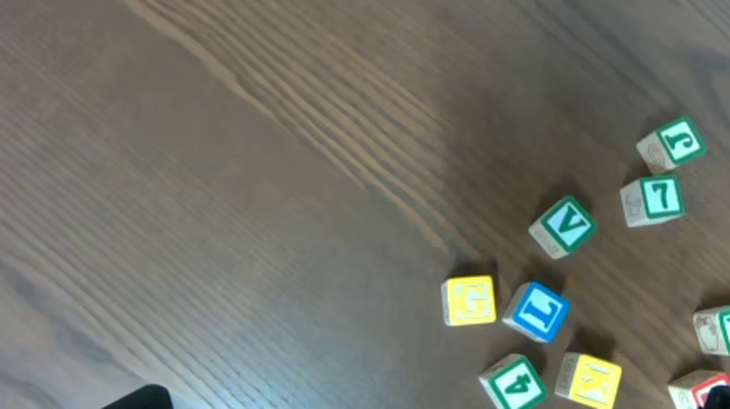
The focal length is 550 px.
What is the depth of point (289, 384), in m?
0.360
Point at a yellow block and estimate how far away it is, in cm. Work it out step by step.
Location: (466, 291)
Edges: (443, 303), (493, 298)
Size in the image = √((493 − 443)² + (303 − 298)²) = 50 px
True size ≈ 3.3 cm
Distance = focal length × true size / size in the image = 550 × 3.3 / 50 = 36.3 cm
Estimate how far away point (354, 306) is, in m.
0.373
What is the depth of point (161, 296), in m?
0.361
